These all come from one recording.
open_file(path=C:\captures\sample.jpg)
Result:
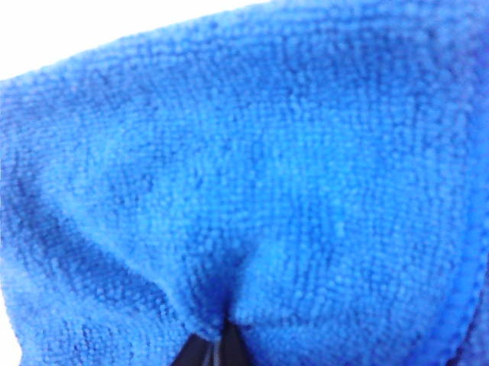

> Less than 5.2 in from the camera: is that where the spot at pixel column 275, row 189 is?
yes
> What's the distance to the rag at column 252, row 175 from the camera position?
3.2 in
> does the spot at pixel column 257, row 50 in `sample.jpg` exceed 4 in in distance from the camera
no
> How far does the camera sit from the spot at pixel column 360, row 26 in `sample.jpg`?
2.8 in
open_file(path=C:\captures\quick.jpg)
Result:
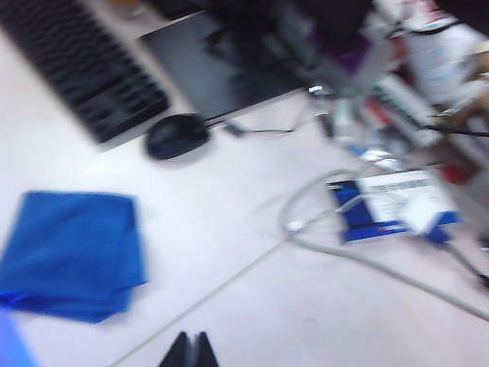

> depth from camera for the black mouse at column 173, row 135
25.5 in
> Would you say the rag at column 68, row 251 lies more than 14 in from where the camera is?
yes
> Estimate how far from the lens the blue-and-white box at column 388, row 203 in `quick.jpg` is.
26.2 in
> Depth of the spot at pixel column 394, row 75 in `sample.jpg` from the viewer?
2.9 in
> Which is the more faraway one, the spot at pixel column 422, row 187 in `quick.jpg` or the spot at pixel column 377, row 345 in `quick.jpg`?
the spot at pixel column 422, row 187 in `quick.jpg`
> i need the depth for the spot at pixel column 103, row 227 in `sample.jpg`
3.5 in
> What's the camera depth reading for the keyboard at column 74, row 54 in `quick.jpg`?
27.4 in
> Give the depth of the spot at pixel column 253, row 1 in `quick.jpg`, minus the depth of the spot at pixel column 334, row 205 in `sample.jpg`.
25.0 in
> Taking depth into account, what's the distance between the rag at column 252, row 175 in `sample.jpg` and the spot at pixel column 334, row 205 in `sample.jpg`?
0.8 in
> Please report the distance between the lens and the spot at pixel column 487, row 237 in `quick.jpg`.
26.6 in
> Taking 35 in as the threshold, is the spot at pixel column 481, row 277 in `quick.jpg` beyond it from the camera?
no
